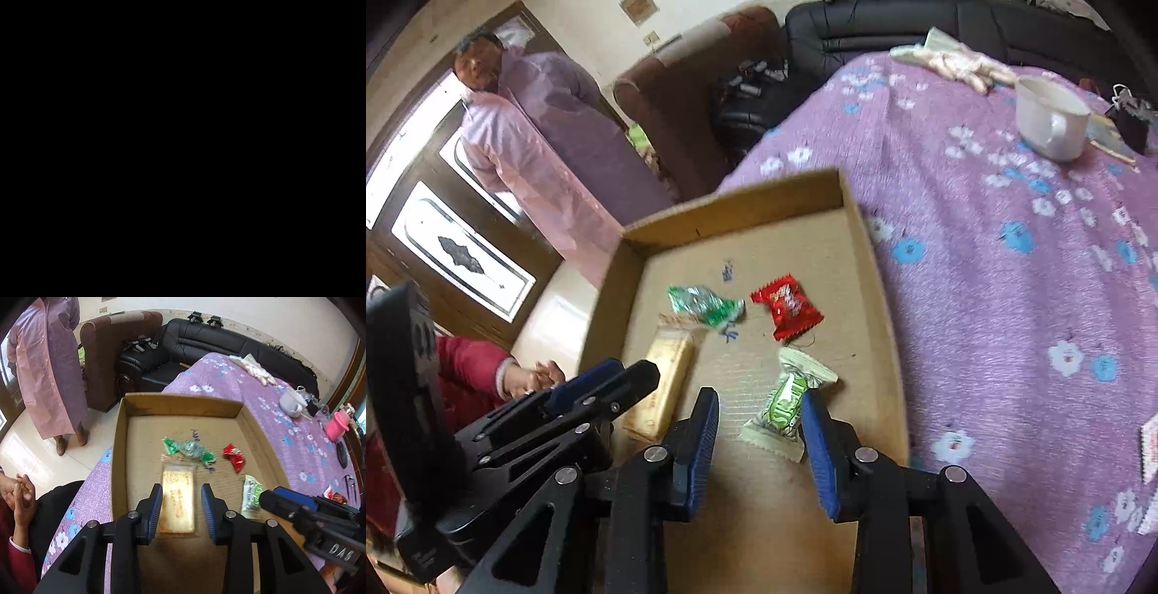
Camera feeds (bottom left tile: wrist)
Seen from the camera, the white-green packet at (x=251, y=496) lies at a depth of 0.151 m.
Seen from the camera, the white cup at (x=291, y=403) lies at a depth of 0.287 m.
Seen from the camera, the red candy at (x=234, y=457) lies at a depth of 0.182 m.
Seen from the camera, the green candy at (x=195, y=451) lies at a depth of 0.169 m.
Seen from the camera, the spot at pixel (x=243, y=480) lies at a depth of 0.178 m.
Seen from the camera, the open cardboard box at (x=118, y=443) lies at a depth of 0.147 m.
